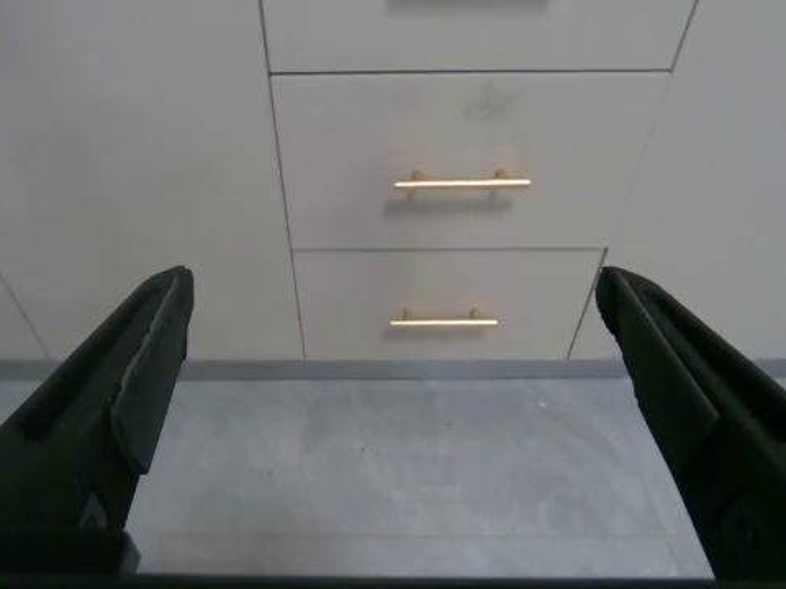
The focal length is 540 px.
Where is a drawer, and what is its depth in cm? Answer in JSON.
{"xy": [528, 287], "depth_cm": 76.9}
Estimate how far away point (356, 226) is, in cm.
69.0
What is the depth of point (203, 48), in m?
0.534
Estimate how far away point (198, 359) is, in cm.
87.9
